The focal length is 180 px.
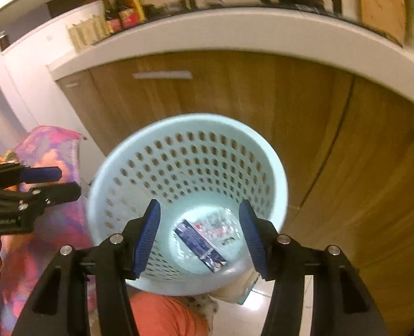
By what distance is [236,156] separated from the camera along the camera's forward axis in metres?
0.299

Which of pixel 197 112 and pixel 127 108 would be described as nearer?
pixel 197 112

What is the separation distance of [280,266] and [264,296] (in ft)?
2.313

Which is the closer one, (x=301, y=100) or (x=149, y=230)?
(x=149, y=230)

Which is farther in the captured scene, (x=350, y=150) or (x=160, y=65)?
(x=160, y=65)

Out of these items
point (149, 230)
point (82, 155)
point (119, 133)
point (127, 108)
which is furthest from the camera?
point (82, 155)

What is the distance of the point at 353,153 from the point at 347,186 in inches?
3.31

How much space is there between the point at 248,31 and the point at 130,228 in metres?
0.216

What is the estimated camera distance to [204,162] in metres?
0.360

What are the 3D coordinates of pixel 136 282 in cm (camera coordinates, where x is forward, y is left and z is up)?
(14.0, 6.7, -11.4)

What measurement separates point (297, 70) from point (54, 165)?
354 millimetres

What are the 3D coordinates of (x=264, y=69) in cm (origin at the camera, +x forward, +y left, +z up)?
(19.9, -7.6, 12.6)

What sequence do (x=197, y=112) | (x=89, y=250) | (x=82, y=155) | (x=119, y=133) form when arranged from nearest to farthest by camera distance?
(x=89, y=250) < (x=197, y=112) < (x=119, y=133) < (x=82, y=155)

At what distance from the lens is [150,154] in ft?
1.046

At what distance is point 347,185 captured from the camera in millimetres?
257

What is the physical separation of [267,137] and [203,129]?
0.363ft

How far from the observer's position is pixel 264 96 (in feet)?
0.761

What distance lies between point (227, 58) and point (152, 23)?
0.137 meters

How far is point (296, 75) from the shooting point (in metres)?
0.182

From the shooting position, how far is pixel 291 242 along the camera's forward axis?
7.5cm

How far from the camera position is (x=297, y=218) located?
1.368 feet

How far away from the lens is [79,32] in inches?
18.11

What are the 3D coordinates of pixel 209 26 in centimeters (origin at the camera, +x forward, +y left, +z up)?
(16.9, -0.4, 17.1)
